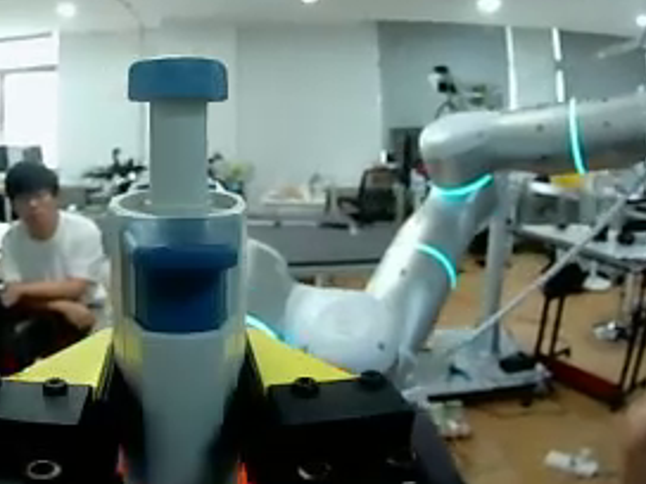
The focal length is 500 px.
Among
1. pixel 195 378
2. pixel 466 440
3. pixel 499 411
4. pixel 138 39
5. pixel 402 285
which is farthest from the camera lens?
pixel 138 39

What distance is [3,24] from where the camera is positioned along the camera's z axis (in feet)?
13.578

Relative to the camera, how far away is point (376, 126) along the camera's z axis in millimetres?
5512

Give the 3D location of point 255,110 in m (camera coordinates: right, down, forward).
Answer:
(-0.705, -1.404, 5.233)

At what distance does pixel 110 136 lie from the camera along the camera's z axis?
509.2cm

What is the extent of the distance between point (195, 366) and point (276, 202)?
12.390ft

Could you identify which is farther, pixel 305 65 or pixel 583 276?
pixel 305 65

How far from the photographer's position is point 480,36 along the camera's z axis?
5.504m

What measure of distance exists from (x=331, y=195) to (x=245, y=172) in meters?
0.968

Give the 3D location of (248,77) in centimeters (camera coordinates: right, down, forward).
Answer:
(-77.0, -176.4, 516.8)

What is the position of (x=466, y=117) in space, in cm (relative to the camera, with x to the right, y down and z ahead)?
(21.4, -16.7, 69.7)

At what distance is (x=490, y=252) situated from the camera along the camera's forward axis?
257.4cm

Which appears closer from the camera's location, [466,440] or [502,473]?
[502,473]

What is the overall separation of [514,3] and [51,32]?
5.080 m

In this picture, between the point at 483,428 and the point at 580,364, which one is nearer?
the point at 483,428

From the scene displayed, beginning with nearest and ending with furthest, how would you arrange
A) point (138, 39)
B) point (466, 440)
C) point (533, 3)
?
point (466, 440)
point (533, 3)
point (138, 39)

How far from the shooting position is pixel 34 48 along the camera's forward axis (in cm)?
474.6

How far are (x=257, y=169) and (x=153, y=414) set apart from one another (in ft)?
17.499

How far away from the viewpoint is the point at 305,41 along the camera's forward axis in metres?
5.196

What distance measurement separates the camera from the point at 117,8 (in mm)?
4177

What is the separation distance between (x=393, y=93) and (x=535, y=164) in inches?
200.36

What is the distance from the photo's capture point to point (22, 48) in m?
4.717

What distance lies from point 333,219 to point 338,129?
268.0cm
